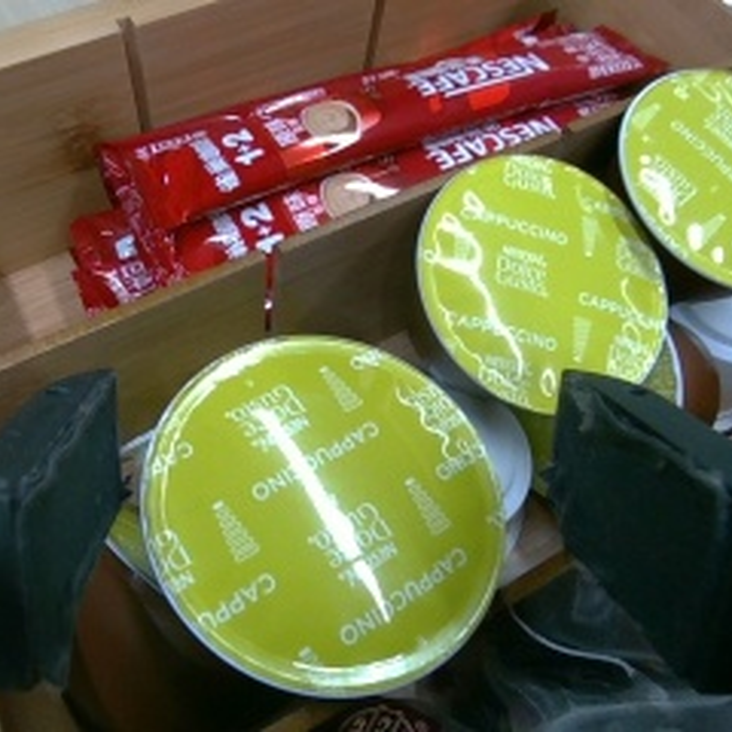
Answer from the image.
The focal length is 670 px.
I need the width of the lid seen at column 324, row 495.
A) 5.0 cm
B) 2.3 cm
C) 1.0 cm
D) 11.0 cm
A) 5.0 cm
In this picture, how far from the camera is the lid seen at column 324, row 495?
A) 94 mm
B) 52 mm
A) 94 mm
